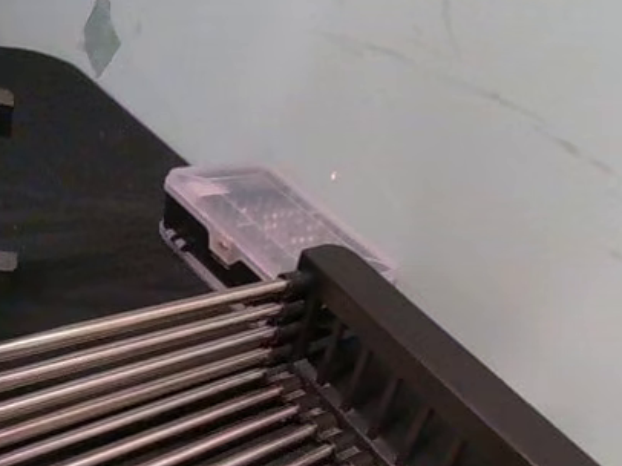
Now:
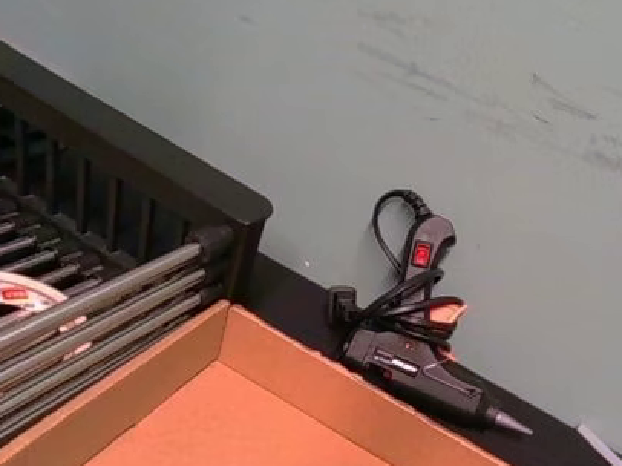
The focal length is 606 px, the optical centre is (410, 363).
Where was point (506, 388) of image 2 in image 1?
out of view
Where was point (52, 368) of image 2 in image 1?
out of view
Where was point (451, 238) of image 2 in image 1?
out of view
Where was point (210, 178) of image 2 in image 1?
[574, 465]
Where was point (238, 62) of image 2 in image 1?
[593, 293]
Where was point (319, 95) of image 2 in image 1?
out of view
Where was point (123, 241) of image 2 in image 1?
out of view
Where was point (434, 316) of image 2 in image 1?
out of view
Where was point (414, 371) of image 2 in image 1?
out of view
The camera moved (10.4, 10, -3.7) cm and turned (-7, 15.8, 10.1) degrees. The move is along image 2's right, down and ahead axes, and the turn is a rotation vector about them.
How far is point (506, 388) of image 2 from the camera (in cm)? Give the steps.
Same point in image 1: out of view, so can't triangulate
Depth by eye ≈ 41.4 cm
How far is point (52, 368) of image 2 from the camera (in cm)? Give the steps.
Same point in image 1: out of view, so can't triangulate
Depth by eye ≈ 23.3 cm
